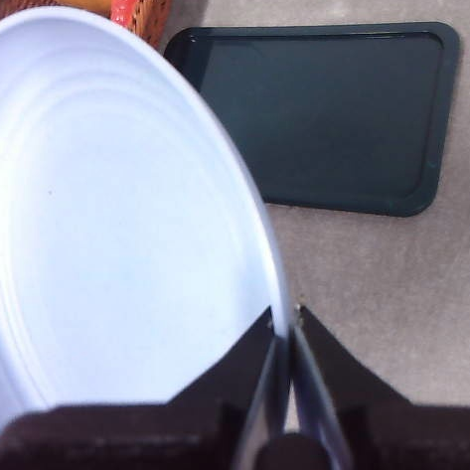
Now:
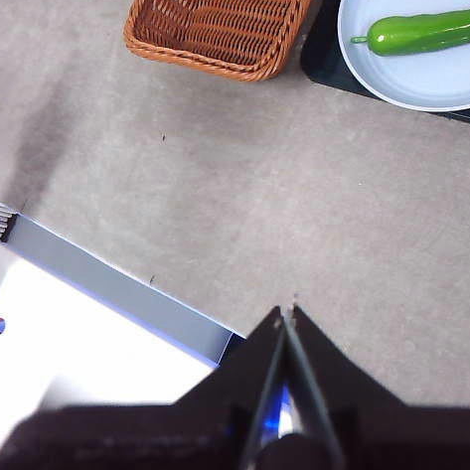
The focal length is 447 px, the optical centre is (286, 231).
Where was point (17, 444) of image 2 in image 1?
on the gripper
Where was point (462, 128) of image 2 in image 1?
[311, 215]
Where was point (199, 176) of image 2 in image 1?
hidden
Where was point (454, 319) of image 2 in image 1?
hidden
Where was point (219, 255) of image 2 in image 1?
hidden
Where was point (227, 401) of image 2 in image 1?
on the gripper
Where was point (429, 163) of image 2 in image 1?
[285, 258]
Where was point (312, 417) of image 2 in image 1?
on the gripper
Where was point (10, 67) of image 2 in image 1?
out of view
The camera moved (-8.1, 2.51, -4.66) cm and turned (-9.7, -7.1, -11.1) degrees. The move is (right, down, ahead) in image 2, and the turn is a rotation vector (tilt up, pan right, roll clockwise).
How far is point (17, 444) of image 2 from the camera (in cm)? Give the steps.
Match in image 1: it moves with the camera, so can't triangulate
Depth ≈ 5.3 cm
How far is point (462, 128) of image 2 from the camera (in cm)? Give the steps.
Match in image 1: (311, 215)
Lens distortion: small
Corrected for the turn = (311, 215) rotated by (9.7, 7.1, 11.1) degrees = (378, 148)
Shift in x = 378 - 462 = -84 px
Pixels from centre = 378 - 286 = 92 px
Depth = (focal length * move right - pixels from centre * move ahead) / shift = (447 * (-8.1) - 92 * (-4.66)) / (-84) = (-3620.7 - (-428.72)) / (-84) = -3191.98 / (-84) = 38.0 cm
